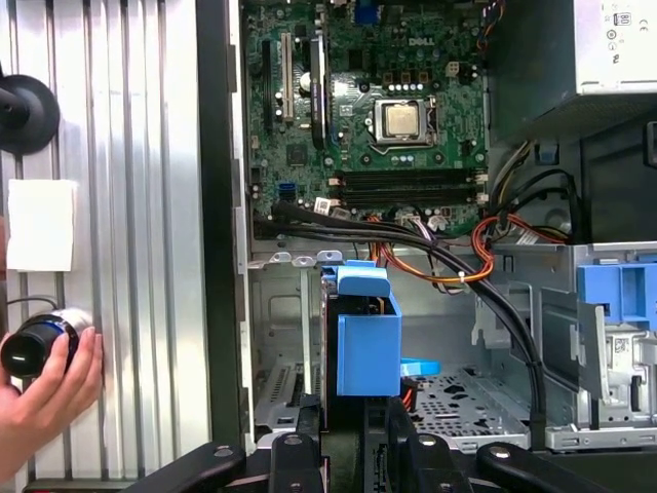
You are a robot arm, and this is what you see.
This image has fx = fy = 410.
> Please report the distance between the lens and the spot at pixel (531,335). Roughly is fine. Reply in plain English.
The depth of the spot at pixel (531,335) is 34 centimetres.
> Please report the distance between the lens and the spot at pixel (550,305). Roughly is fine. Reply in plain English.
The depth of the spot at pixel (550,305) is 31 centimetres.
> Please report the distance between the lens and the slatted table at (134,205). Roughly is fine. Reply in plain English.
The depth of the slatted table at (134,205) is 43 centimetres.
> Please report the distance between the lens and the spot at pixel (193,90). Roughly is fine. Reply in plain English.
The depth of the spot at pixel (193,90) is 43 centimetres.
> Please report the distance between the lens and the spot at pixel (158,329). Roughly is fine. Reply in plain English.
The depth of the spot at pixel (158,329) is 44 centimetres.
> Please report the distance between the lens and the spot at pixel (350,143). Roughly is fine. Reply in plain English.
The depth of the spot at pixel (350,143) is 42 centimetres.
